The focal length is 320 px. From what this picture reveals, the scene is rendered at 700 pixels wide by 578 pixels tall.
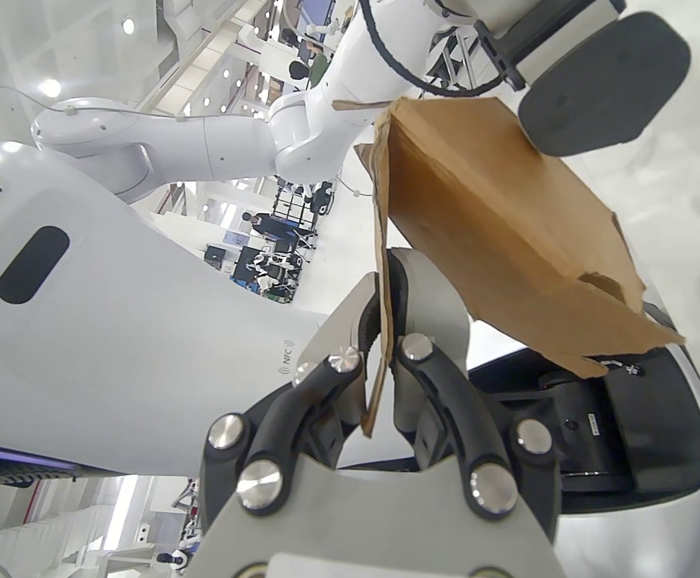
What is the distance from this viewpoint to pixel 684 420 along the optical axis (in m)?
0.45

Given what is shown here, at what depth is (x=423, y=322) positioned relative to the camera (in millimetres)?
101

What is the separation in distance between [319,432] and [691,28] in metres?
0.44

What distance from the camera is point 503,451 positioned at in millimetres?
63

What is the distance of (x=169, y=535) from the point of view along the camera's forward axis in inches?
172.71

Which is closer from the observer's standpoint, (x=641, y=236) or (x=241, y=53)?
(x=641, y=236)

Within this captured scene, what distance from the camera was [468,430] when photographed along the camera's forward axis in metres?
0.07

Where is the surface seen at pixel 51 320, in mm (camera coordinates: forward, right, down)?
(236, -219, 24)

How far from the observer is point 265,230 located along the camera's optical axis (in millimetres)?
5677

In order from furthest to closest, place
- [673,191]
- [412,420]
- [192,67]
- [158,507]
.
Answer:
[192,67] > [158,507] > [673,191] > [412,420]

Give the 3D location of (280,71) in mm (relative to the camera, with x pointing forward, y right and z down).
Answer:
(5397, -1187, -3780)

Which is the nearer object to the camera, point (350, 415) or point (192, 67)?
point (350, 415)

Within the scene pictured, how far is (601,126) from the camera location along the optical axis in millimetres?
111

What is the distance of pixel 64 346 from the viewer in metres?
0.24

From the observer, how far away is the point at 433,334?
0.10 meters

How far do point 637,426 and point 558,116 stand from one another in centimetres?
65.7

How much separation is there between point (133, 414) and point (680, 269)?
17.82 inches

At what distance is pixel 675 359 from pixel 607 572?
344mm

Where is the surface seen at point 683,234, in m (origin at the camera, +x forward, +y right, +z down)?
(0.222, 0.260, -0.041)

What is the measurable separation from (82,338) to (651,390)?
2.571 ft

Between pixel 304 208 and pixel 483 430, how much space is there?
6.04 m

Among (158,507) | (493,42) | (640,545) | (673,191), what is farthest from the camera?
(158,507)
